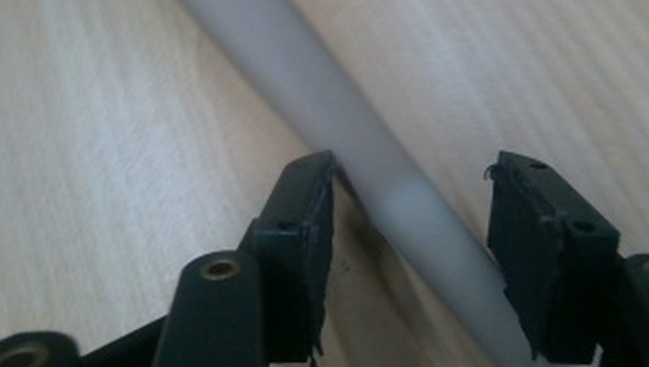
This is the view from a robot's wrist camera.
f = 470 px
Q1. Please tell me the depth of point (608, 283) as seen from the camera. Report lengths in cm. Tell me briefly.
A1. The depth of point (608, 283) is 6.8 centimeters.

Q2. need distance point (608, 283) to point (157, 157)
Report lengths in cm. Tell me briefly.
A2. The vector from point (608, 283) to point (157, 157) has a length of 10.5 centimeters.

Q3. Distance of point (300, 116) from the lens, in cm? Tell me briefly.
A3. Point (300, 116) sits 11.1 centimeters from the camera.

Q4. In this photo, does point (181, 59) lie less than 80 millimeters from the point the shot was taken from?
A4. No.

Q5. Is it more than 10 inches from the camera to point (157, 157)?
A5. No.

